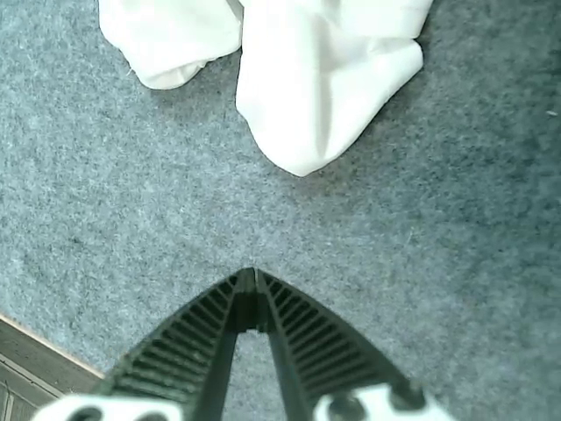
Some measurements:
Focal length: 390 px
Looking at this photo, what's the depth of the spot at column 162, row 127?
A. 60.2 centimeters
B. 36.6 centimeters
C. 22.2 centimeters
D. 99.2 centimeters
C
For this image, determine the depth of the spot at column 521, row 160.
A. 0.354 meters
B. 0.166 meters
B
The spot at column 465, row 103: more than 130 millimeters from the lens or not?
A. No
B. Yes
B
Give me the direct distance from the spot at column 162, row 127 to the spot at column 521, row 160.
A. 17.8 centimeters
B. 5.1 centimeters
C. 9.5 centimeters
A
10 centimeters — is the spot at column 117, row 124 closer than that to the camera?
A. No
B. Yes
A
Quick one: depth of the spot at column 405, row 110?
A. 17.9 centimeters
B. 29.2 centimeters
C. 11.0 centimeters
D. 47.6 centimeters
A
